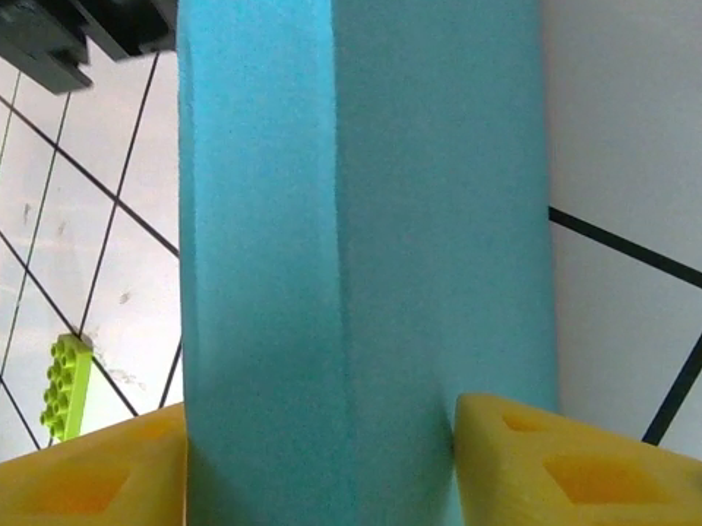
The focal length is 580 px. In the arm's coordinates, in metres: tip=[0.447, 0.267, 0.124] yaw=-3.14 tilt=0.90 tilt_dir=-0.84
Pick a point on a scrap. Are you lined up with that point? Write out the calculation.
Scrap: pixel (68, 385)
Where the gripper would land if lowered vertically: (544, 373)
Error right in the image ≈ -0.307 m
Error up in the image ≈ -0.026 m
Image right, in the arm's axes = (cos(yaw), sin(yaw)) = (cos(-3.14), sin(-3.14)) = (-1.000, -0.002)
Image up, in the arm's axes = (-sin(yaw), cos(yaw)) = (0.002, -1.000)
Move = error right * image right + error up * image up = -0.307 * (-1.000, -0.002) + (-0.026) * (0.002, -1.000) = (0.307, 0.027) m
Target = tip + move = (0.447, 0.267) + (0.307, 0.027) = (0.754, 0.294) m
Distance to move = sqrt(0.307^2 + 0.027^2) = 0.308 m
Lined up (within 0.02 m)? 0.308 >= 0.02, so no
